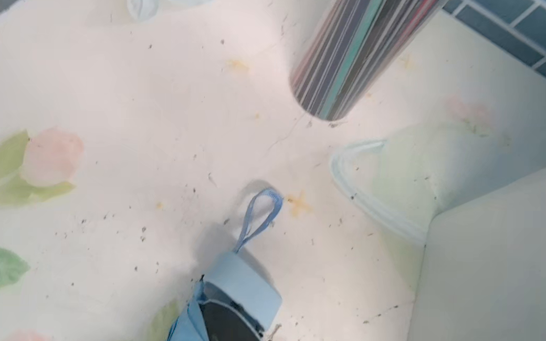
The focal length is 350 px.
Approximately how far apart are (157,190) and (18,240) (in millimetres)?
94

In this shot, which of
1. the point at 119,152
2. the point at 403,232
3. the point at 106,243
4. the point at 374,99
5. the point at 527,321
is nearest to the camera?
the point at 527,321

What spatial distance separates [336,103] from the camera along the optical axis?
12.32 inches

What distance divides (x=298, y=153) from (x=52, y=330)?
0.217 meters

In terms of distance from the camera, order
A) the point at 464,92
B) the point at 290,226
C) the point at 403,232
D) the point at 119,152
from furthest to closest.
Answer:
1. the point at 464,92
2. the point at 403,232
3. the point at 290,226
4. the point at 119,152

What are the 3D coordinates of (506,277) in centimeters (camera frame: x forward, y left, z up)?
(22.8, -14.1, -6.0)

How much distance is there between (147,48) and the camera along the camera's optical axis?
0.306 meters

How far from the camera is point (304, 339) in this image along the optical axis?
259mm

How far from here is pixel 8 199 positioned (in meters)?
0.227

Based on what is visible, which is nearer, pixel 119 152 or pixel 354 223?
pixel 119 152

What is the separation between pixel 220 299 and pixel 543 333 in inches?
6.78

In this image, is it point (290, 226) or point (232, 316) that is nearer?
point (232, 316)

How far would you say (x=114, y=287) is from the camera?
0.754ft

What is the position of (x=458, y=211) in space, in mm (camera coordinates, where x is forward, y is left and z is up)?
(304, -150, -31)

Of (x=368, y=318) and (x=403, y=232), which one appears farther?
(x=403, y=232)

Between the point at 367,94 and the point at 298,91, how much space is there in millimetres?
84

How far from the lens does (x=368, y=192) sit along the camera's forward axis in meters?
0.323

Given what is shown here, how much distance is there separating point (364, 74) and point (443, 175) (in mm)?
142

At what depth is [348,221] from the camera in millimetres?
306

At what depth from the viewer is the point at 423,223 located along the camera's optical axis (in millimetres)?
330

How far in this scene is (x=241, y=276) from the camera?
227 millimetres

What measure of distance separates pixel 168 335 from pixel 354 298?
0.142 meters

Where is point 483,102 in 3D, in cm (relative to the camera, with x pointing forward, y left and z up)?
(41.6, -23.4, 7.2)
